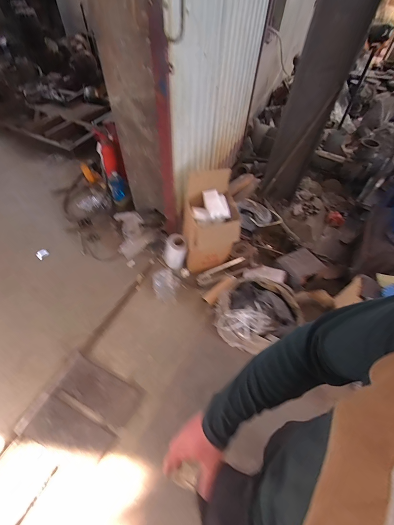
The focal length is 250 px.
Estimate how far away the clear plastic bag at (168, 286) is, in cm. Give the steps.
Opposite edges: (165, 268), (165, 301)
Physical size ≈ 22.4 cm
Size in pixels = 301 − 268 = 33 px
Depth = focal length × physical size ÷ size in pixels = 250 × 22.4 ÷ 33 = 169.7 cm
